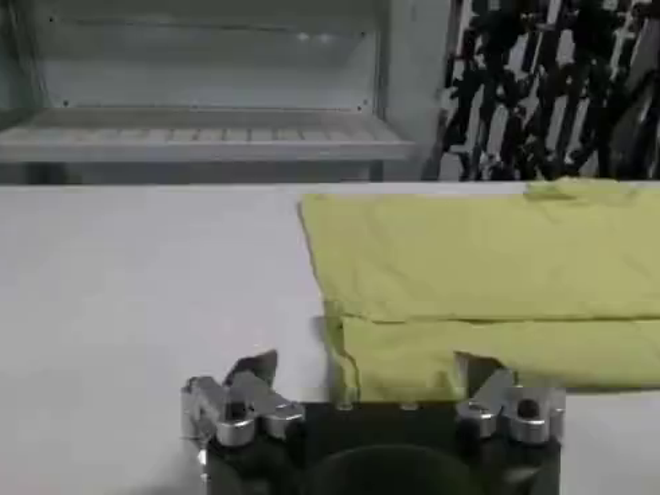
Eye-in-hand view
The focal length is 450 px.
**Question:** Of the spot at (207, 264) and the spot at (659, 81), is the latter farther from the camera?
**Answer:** Yep

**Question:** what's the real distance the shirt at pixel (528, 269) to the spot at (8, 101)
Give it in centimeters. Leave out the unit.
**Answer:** 126.2

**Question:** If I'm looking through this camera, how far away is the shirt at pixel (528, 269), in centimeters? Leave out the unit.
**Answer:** 36.2

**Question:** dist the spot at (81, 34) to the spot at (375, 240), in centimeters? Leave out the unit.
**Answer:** 111.3

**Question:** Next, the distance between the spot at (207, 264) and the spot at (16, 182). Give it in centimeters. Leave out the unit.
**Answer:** 111.3

